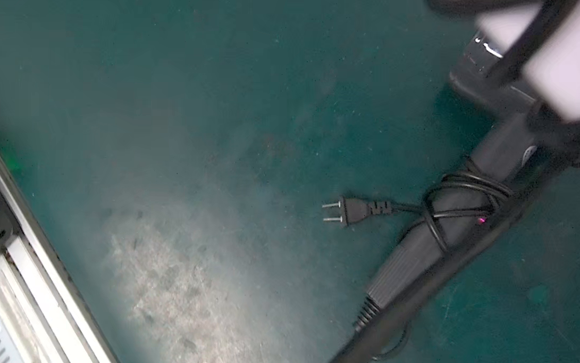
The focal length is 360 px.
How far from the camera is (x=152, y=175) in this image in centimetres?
37.6

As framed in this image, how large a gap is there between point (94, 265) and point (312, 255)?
241 mm

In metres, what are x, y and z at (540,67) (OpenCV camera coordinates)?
(0.056, -0.023, 0.097)

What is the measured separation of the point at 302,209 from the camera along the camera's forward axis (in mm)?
348

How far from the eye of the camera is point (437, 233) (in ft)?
0.947

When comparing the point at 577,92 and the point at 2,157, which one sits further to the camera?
the point at 2,157

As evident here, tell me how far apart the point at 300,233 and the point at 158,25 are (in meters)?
0.274

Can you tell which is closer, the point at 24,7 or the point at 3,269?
the point at 3,269

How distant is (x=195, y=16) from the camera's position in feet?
1.329

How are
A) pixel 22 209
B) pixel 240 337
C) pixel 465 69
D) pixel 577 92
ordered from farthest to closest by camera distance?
pixel 22 209 > pixel 240 337 > pixel 465 69 > pixel 577 92

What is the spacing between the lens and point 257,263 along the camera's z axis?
343 millimetres

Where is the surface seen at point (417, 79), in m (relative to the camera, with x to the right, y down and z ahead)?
(0.110, -0.083, 0.360)

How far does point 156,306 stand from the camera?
347 millimetres

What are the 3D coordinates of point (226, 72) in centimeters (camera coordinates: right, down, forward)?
(-6.9, -10.5, 38.6)

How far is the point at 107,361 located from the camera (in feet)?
1.111

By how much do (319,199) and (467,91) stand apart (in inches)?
5.47

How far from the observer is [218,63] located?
0.390 metres

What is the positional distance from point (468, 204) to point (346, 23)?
7.74 inches

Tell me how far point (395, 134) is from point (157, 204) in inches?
9.57

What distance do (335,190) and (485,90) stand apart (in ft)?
0.428

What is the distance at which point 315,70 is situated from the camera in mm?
374

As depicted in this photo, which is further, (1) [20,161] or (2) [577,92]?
(1) [20,161]

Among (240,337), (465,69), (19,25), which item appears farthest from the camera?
(19,25)
